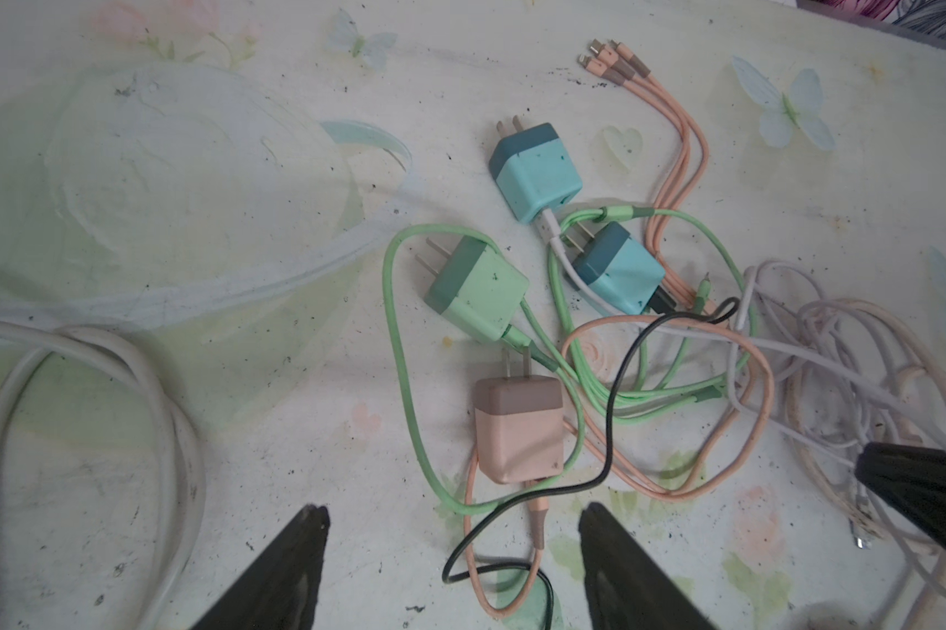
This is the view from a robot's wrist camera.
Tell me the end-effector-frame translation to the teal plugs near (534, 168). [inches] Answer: Right 2.0 in, up 2.4 in, forward 6.8 in.
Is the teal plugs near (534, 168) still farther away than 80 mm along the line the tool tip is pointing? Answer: Yes.
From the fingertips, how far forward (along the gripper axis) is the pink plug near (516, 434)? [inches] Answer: About 3.0 in.
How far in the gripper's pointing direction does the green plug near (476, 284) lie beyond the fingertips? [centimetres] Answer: About 12.1 cm.
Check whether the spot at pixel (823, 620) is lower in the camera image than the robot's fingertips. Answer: Yes.
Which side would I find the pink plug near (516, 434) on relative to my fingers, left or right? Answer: Right.
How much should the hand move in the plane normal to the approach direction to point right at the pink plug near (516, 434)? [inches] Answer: Right 1.3 in, down 1.6 in.
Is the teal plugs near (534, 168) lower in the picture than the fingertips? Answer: No.
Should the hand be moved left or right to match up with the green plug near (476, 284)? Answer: Right.
